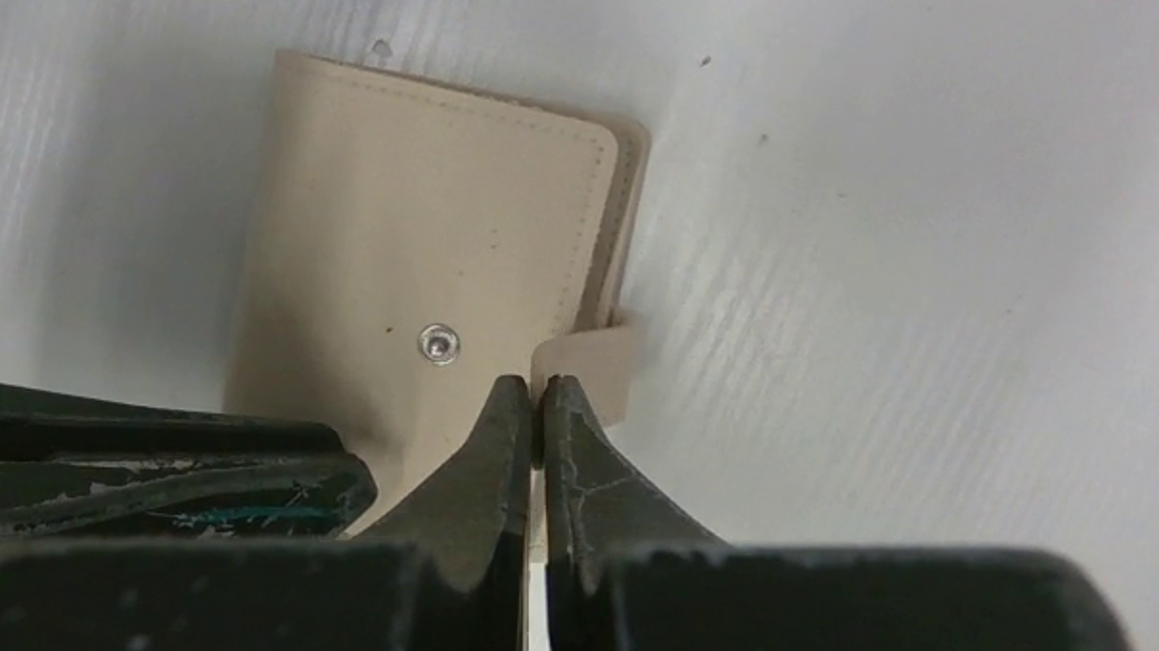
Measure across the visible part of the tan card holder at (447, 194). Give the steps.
Real span ≈ 8.4 cm
Opposite edges: (244, 276), (631, 337)
Apparent span = √((631 − 244)² + (337 − 276)²) = 392 px
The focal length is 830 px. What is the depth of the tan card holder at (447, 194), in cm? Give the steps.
Distance = focal length × real span / apparent span = 830 × 8.4 / 392 = 17.8 cm
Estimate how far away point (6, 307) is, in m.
0.19
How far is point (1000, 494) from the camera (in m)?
0.19
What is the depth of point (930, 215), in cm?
17.9
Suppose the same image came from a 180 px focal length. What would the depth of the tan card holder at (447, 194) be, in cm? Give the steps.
Distance = focal length × real span / apparent span = 180 × 8.4 / 392 = 3.9 cm
